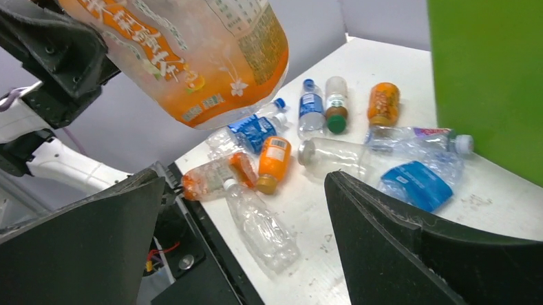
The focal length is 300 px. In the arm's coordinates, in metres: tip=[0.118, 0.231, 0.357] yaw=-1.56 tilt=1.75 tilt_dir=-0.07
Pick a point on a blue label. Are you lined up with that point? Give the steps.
Blue label: pixel (428, 191)
Spot straight below the gripper: below the image
Gap right in the image ≈ 0.173 m
Gap up in the image ≈ 0.205 m
Image right, in the arm's axes = (cos(yaw), sin(yaw)) = (cos(-1.56), sin(-1.56)) = (0.011, -1.000)
Image up, in the arm's axes = (-sin(yaw), cos(yaw)) = (1.000, 0.011)
Move = gap right * image right + gap up * image up = 0.173 * (0.011, -1.000) + 0.205 * (1.000, 0.011) = (0.207, -0.171) m
Target = tip + move = (0.118, 0.231) + (0.207, -0.171) = (0.325, 0.060) m
Distance to move = sqrt(0.207^2 + (-0.171)^2) = 0.268 m
Lined up (within 0.02 m)? 0.268 >= 0.02, so no
